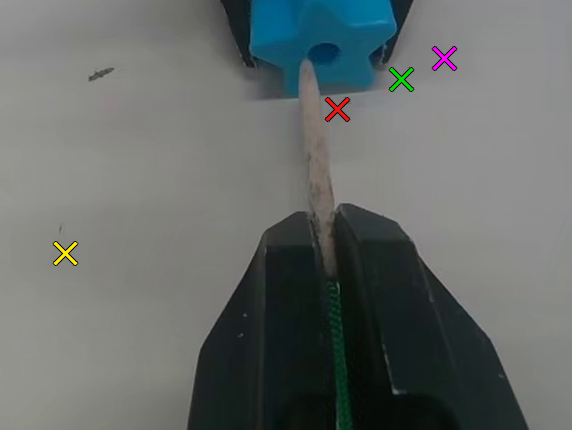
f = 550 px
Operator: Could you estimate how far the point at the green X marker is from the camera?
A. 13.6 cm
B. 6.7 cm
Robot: A.
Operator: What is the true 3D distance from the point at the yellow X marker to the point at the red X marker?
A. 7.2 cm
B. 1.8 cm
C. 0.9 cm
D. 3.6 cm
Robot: A.
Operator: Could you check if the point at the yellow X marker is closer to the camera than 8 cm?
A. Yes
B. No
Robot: B.
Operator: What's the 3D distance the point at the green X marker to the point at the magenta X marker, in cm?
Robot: 1.3 cm
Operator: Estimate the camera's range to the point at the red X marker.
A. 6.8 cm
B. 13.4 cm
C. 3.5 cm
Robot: B.
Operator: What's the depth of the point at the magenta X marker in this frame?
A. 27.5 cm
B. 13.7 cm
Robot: B.
